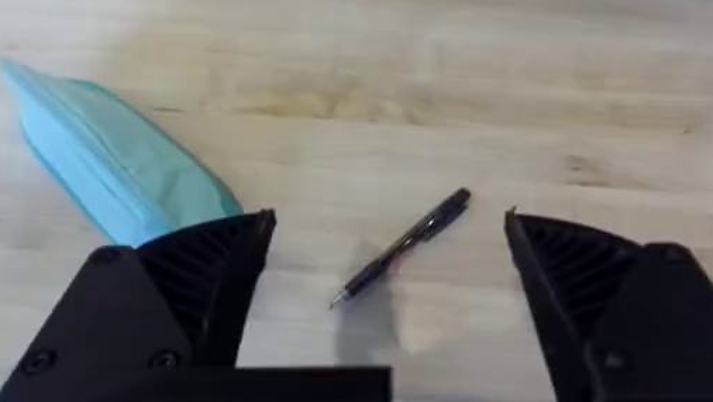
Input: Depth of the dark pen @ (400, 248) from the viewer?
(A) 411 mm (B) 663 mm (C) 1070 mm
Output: A
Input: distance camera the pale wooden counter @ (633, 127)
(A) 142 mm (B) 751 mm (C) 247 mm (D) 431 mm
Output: D
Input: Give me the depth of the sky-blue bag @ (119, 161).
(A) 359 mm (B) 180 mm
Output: A
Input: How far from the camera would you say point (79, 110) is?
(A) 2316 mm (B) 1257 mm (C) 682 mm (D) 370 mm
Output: D
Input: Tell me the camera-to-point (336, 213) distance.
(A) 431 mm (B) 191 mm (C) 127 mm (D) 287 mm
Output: A
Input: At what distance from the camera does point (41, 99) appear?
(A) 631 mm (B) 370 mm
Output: B
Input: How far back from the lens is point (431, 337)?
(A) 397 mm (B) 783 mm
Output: A
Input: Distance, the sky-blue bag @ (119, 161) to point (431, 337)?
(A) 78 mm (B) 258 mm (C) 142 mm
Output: B
